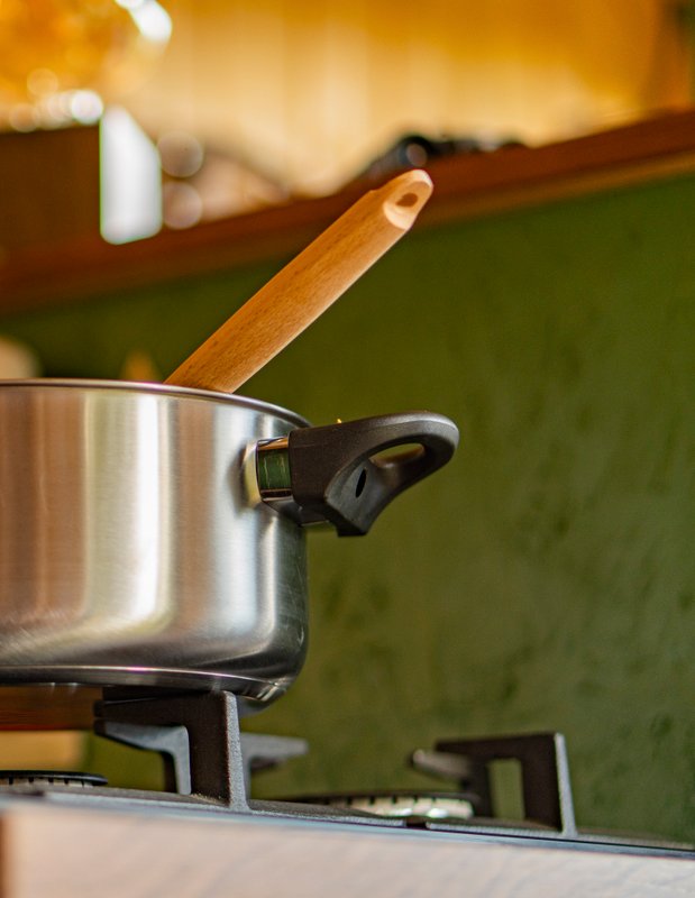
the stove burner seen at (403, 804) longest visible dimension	65 mm
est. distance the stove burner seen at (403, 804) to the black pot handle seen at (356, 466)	152 mm
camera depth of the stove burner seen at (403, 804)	808 mm
